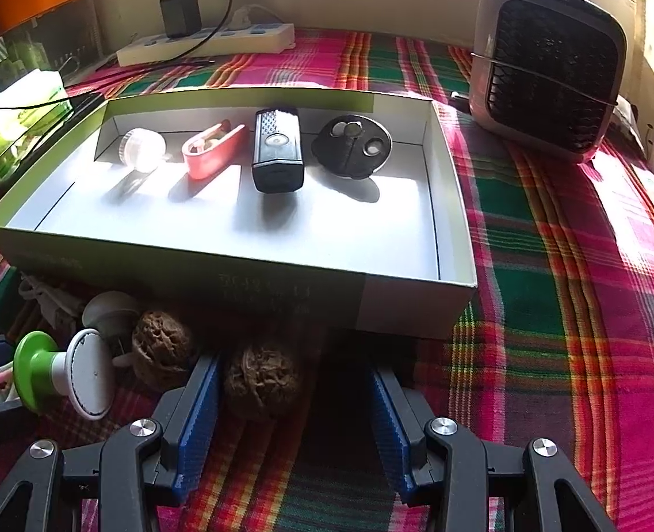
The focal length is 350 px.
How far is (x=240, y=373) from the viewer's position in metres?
0.105

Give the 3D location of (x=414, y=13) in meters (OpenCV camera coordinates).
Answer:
(0.140, -0.371, 0.416)

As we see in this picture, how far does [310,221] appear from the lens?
176 mm

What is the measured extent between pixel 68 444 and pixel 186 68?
0.407m

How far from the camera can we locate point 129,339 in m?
0.123

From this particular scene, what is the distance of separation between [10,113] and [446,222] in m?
0.432

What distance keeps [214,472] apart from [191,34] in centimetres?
50.7

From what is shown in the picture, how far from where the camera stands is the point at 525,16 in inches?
6.54

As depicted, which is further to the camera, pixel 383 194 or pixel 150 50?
pixel 150 50

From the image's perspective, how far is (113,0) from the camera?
41.0cm

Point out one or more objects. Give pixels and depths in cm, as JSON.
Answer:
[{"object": "wrinkled brown walnut", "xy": [263, 379], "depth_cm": 10.3}, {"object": "black rectangular lamp", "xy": [276, 152], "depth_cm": 17.8}, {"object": "red clip", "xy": [214, 152], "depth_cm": 19.4}, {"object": "translucent round cap", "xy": [142, 149], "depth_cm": 19.1}, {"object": "shallow green cardboard box", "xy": [234, 281], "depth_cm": 12.3}, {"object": "black round disc", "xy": [352, 146], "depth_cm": 19.4}]

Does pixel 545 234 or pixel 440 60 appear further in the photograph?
pixel 440 60

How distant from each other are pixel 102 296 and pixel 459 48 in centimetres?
54.4

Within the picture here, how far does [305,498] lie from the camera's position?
0.098m

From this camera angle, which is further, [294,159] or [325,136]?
[325,136]

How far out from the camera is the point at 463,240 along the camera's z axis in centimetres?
12.6

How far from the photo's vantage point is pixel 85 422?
0.106 m

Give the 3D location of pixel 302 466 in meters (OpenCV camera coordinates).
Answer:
(-0.007, 0.067, 0.106)
